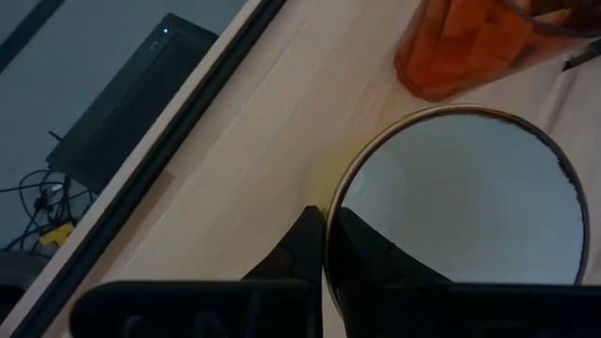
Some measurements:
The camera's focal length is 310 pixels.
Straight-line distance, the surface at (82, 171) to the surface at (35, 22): 41 inches.
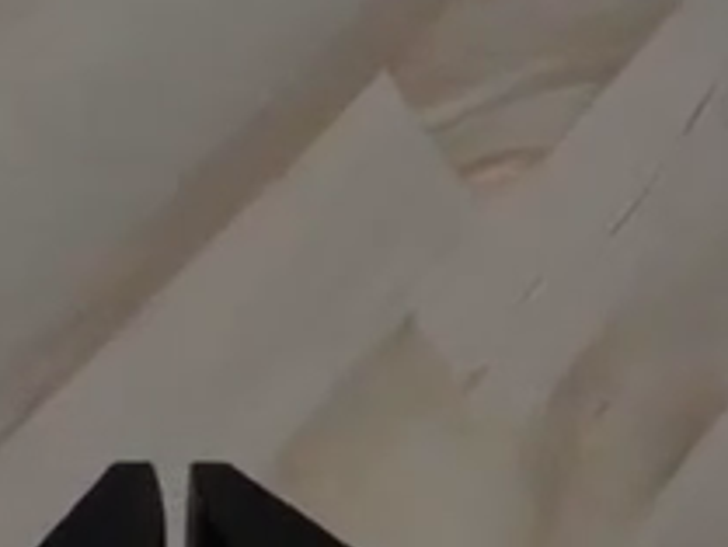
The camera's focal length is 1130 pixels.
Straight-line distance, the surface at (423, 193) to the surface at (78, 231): 4 inches.
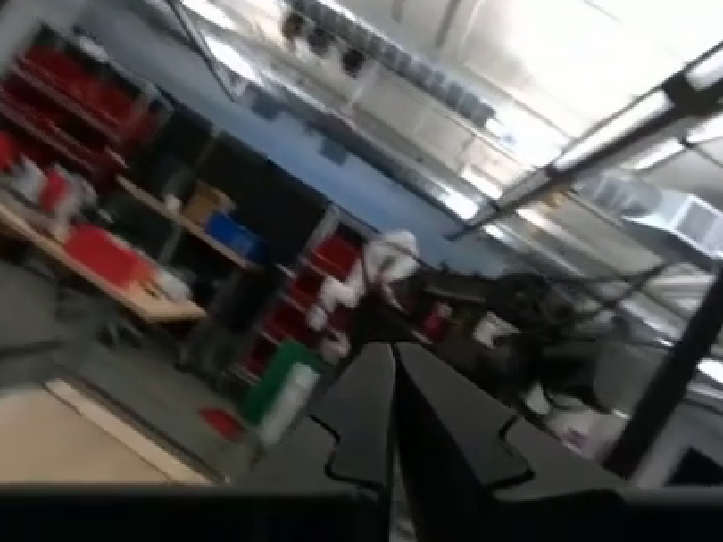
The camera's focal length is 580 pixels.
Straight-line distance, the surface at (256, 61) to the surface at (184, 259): 68 inches.
